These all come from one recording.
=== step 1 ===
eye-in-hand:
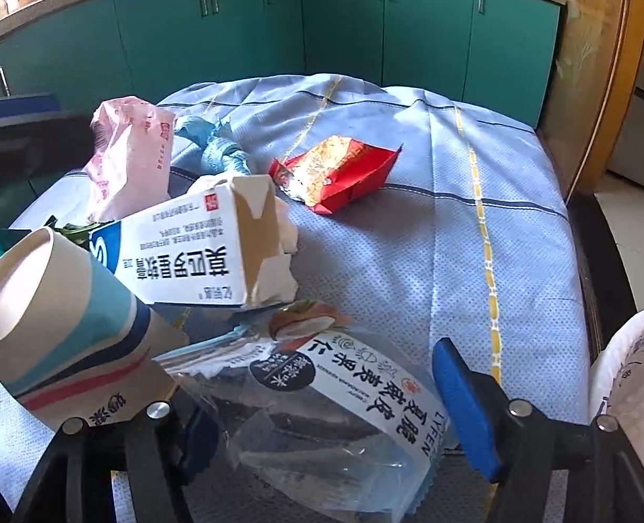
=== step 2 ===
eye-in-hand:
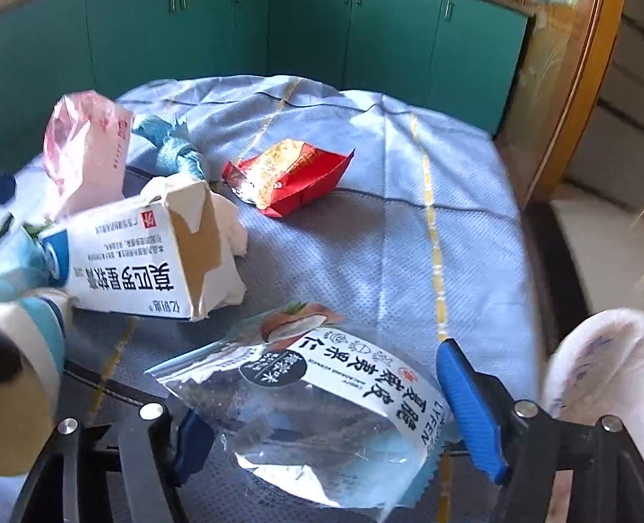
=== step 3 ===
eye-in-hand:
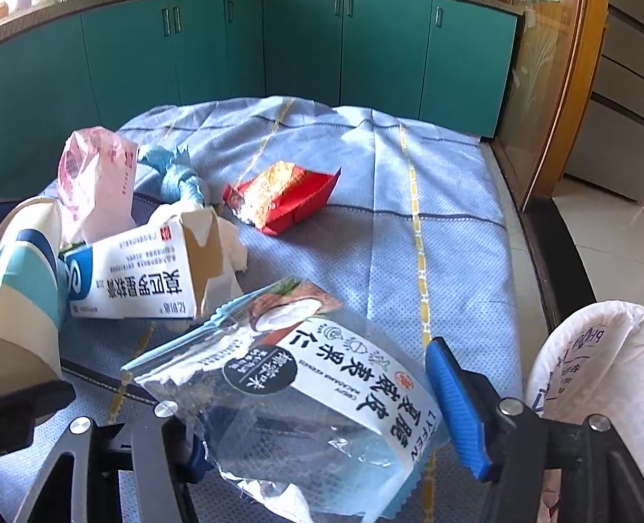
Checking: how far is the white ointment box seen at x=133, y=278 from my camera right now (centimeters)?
12.7
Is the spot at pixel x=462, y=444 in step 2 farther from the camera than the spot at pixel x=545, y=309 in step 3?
no
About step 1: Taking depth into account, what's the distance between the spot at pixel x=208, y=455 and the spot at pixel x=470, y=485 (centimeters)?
9.8
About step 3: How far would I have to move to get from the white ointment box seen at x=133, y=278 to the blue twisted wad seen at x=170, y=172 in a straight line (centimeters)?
14.6
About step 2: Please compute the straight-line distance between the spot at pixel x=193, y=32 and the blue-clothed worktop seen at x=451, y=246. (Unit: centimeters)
118.7
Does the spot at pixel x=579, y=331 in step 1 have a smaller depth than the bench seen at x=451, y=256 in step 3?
yes
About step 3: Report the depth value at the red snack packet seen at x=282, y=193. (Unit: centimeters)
21.1
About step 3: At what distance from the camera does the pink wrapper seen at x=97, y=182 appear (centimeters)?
19.7
